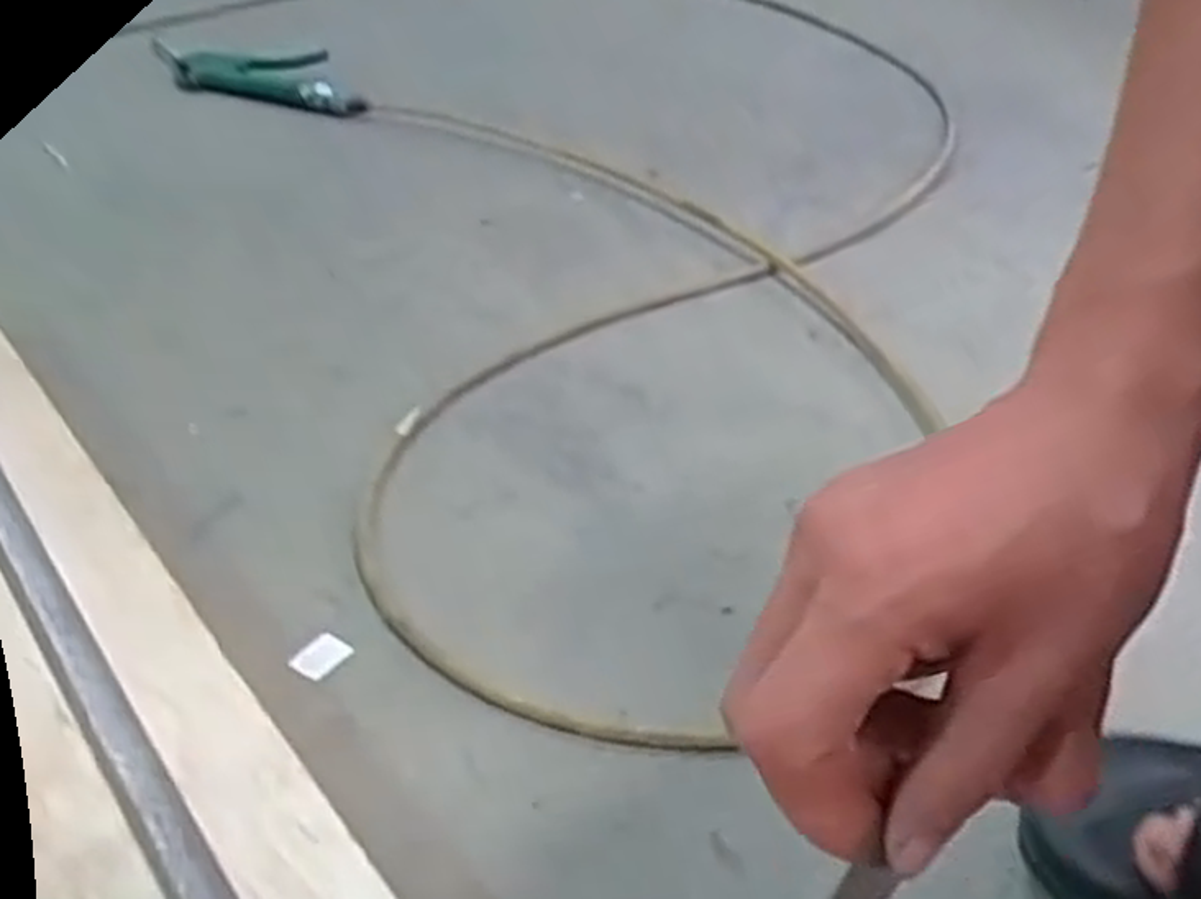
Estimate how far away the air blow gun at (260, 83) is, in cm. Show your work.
Edge pixels: (162, 61), (361, 97)
Physical size ≈ 16.6 cm
Size in pixels = √((361 − 162)² + (97 − 61)²) = 202 px
Focal length ≈ 1260 px
Distance from the camera = focal length × physical size / size in pixels = 1260 × 16.6 / 202 = 103.5 cm
